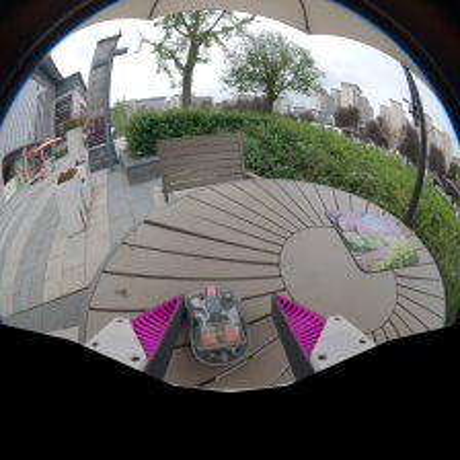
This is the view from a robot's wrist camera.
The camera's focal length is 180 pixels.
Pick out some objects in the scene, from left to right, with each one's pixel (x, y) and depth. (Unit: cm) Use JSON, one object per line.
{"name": "white planter", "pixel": [83, 169], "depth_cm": 201.2}
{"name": "green tree", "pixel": [120, 111], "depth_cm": 344.3}
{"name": "brown wooden chair", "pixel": [198, 161], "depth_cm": 93.7}

